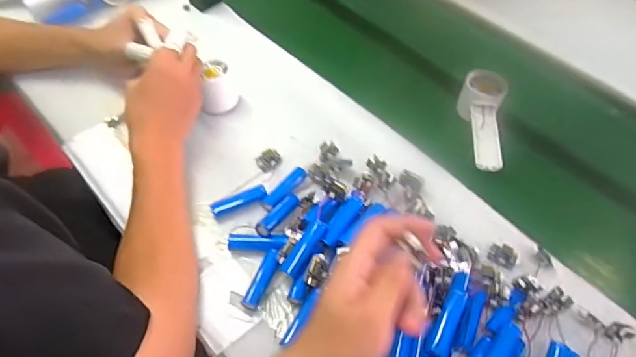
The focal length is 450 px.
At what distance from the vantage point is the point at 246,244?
483 millimetres

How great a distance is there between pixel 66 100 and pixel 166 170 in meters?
0.332

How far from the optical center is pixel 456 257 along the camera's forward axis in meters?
0.464

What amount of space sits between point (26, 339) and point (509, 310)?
41.1cm

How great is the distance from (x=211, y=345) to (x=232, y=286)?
6.1 cm

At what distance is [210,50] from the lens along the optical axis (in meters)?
0.668

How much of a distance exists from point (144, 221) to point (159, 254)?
41 mm

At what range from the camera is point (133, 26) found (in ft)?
1.927

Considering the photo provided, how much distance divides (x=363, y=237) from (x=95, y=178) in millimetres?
397

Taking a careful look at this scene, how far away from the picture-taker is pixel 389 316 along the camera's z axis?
0.967 ft

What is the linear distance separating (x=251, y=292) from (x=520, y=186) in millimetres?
777

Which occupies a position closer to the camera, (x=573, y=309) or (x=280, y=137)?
(x=573, y=309)

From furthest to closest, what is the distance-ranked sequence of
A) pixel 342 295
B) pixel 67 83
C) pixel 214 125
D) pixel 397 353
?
pixel 67 83 > pixel 214 125 > pixel 397 353 > pixel 342 295

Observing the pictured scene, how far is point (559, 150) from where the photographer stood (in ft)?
3.048

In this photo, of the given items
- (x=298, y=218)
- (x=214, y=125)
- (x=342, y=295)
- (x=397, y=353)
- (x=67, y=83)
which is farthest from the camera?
(x=67, y=83)

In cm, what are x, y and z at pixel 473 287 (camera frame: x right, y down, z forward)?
(16.0, 11.2, 45.6)

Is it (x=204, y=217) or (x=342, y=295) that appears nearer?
(x=342, y=295)

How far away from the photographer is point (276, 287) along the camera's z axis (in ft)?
1.507

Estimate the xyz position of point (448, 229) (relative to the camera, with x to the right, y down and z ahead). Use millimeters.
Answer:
(143, 56, 489)

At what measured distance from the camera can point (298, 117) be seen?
621mm

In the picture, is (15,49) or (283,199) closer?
(283,199)

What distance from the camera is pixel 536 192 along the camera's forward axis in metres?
0.982

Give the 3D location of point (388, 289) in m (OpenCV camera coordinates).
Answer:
(0.047, 0.075, 0.300)
